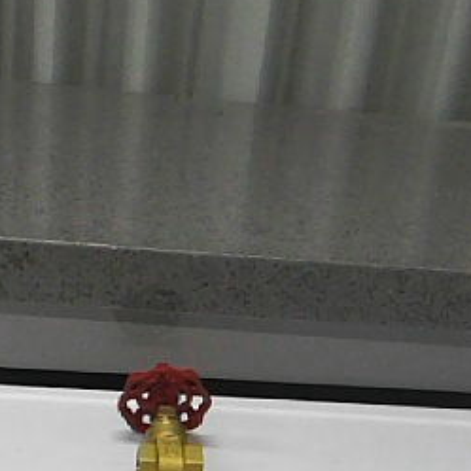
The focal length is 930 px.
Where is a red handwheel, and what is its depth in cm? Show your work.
Position in the image: (169, 384)
Opposite edges: (119, 399), (210, 395)
Apparent size = √((210 - 119)² + (399 - 395)²) = 91 px
Physical size ≈ 5.2 cm
Distance = focal length × physical size / apparent size = 930 × 5.2 / 91 = 53.1 cm
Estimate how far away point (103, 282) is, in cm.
56.1
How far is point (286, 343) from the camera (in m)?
0.593
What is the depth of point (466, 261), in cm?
58.0
